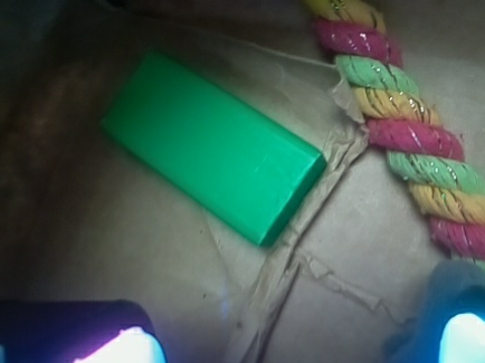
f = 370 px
Input: Judging by the image, how wide do you think the green block is in cm?
Output: Roughly 2.9 centimetres.
